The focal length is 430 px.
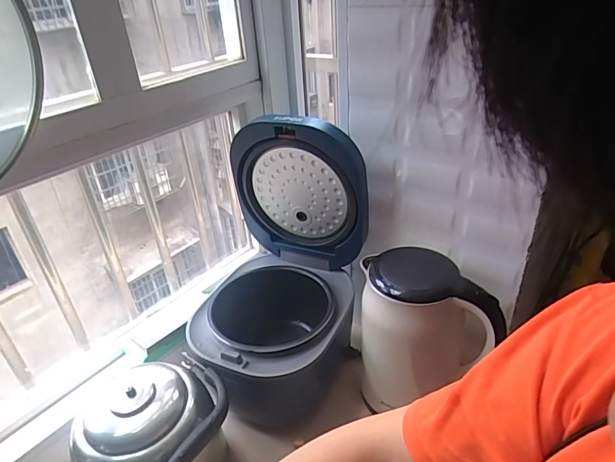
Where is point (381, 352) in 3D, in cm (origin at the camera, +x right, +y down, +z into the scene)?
(10.7, 17.6, 62.6)

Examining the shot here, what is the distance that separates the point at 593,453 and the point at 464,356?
18.68 inches

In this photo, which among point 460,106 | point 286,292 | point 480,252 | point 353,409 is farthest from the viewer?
point 286,292

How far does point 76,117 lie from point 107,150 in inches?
2.18

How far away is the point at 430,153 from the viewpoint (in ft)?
2.024

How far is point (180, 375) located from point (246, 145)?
0.359 metres

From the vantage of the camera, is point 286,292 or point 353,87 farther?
point 286,292

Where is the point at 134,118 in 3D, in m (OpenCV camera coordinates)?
(-0.241, -0.156, 0.604)

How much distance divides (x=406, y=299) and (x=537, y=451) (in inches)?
12.76

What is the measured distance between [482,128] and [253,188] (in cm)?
39.1

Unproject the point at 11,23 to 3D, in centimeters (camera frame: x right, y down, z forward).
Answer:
(-32.5, -22.8, 47.6)

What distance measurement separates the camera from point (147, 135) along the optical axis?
2.064 ft

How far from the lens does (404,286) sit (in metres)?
0.587

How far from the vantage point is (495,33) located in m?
0.522

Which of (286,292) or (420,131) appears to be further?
(286,292)

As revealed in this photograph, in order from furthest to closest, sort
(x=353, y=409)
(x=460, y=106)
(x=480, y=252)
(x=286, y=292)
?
(x=286, y=292), (x=353, y=409), (x=480, y=252), (x=460, y=106)

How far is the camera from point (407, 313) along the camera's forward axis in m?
0.566

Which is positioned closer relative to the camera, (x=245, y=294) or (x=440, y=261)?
(x=440, y=261)

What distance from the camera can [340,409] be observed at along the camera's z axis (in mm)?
742

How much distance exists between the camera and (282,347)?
0.631 metres

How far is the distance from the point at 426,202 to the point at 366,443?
1.281 feet

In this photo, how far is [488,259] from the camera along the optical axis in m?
0.639

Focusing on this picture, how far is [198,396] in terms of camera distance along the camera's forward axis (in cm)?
60.2
